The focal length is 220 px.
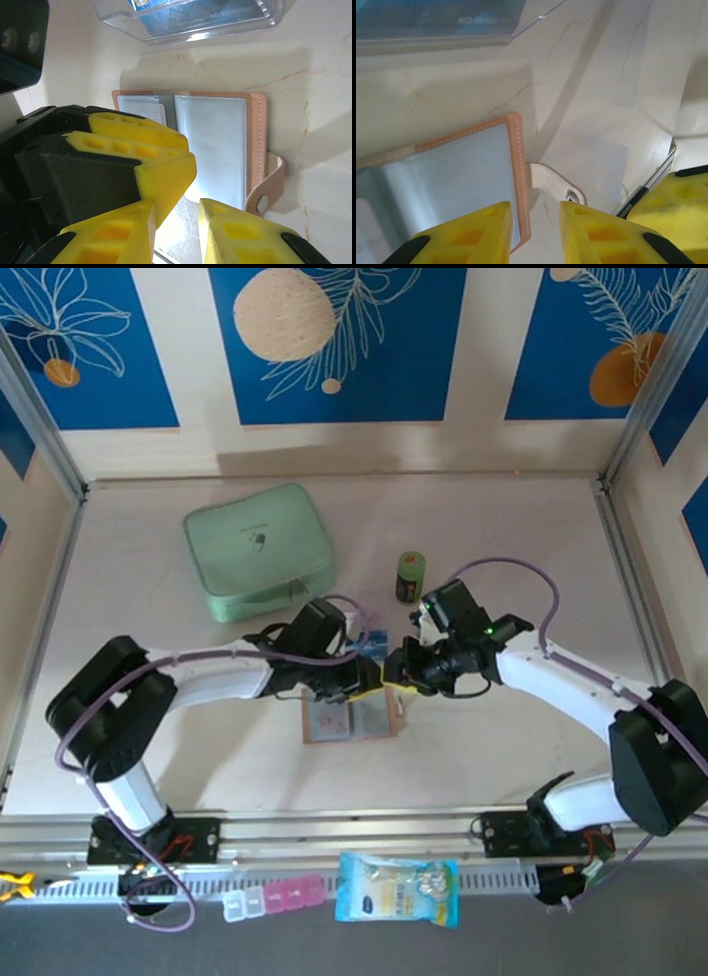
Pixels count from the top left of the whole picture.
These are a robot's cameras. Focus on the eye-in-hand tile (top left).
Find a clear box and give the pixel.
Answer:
[187, 22]

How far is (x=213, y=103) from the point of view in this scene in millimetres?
152

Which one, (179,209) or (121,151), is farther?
(179,209)

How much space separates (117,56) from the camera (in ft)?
0.702

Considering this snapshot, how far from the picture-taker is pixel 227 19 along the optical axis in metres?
0.134

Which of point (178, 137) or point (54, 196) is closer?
point (54, 196)

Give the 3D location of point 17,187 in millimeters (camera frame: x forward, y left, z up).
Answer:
(86, 63, -22)

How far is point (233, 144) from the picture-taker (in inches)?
5.89

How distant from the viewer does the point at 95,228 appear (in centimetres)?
6.6

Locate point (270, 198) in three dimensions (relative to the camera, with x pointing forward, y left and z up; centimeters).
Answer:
(12.0, -5.3, -3.7)

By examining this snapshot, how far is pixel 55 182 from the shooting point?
84mm

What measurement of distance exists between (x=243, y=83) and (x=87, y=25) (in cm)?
18.4

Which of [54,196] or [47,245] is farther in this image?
[54,196]

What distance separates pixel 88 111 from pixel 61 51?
0.646 feet

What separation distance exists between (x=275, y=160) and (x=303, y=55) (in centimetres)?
6.5

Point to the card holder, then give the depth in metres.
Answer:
[209,143], 0.160 metres

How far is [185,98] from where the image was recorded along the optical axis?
0.166m

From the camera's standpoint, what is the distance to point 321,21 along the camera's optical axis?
107 millimetres

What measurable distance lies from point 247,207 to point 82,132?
8.7 cm
